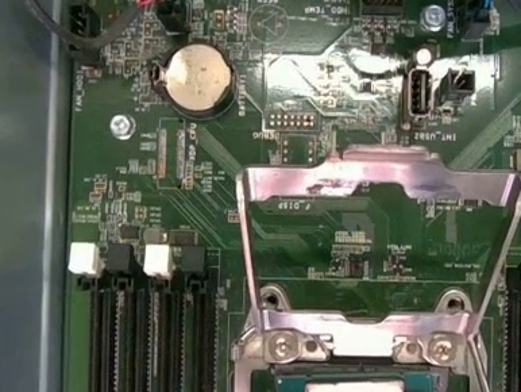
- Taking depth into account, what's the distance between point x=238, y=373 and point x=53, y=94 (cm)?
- Around 10.0 cm, point to point.
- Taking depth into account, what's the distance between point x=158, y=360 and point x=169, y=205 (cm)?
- Around 4.7 cm, point to point.
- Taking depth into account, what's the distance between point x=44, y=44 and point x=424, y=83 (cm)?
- Around 11.0 cm, point to point.
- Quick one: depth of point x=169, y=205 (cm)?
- Depth: 16.9 cm.
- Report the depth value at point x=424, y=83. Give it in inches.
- Its depth is about 5.9 in.
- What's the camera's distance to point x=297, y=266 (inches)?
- Around 6.4 in.
